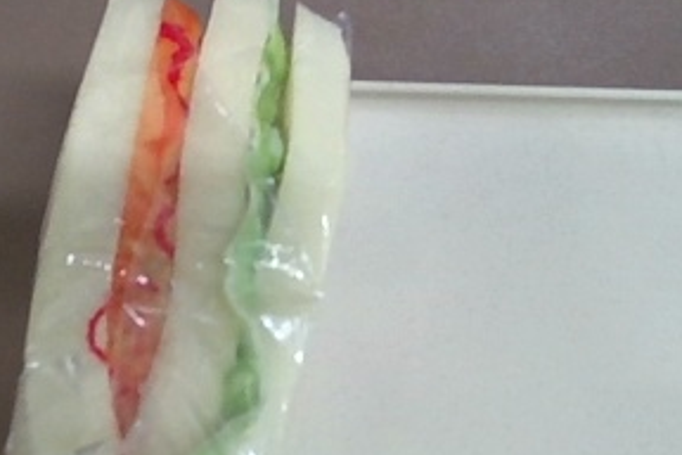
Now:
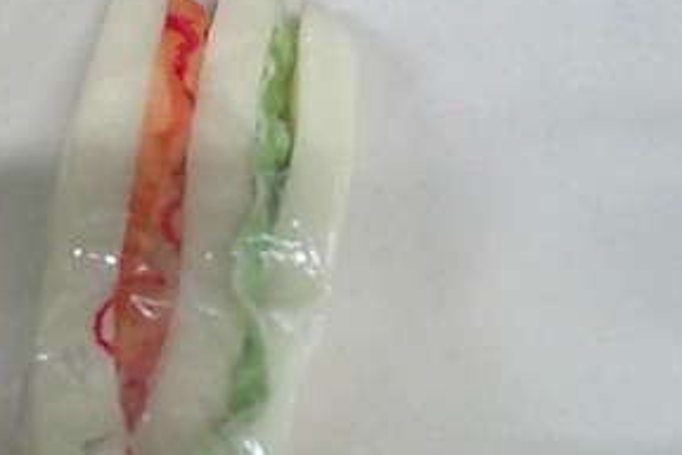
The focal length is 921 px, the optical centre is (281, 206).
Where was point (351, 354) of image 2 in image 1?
[453, 380]
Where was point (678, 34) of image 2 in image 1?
[660, 167]
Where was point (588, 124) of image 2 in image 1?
[604, 226]
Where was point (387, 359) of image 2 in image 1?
[476, 383]
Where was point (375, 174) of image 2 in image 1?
[466, 262]
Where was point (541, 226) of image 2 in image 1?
[575, 293]
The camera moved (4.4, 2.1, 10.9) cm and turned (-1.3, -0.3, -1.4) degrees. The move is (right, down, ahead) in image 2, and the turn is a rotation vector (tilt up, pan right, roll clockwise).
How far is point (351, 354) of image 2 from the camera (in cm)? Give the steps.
Match in image 1: (453, 380)
Lens distortion: small
Without the rotation = (453, 380) rotated by (1.3, 0.3, 1.4) degrees = (453, 363)
Shift in x = 453 − 351 = 102 px
Pixels from centre = 453 − 281 = 172 px
Depth = (focal length × move right − pixels from centre × move ahead) ÷ shift = (921 × 4.4 − 172 × 10.9) ÷ 102 = (4052.4 − 1874.8) ÷ 102 = 2177.6 ÷ 102 = 21.3 cm
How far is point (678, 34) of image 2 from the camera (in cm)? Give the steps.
Match in image 1: (660, 167)
Lens distortion: small
Without the rotation = (660, 167) rotated by (1.3, 0.3, 1.4) degrees = (667, 155)
Shift in y = 155 − 34 = 121 px
Pixels from centre = 155 − 206 = -51 px
Depth = (focal length × move down − pixels from centre × move ahead) ÷ shift = (921 × 2.1 − (-51) × 10.9) ÷ 121 = (1934.1 − (-555.9)) ÷ 121 = 2490 ÷ 121 = 20.6 cm
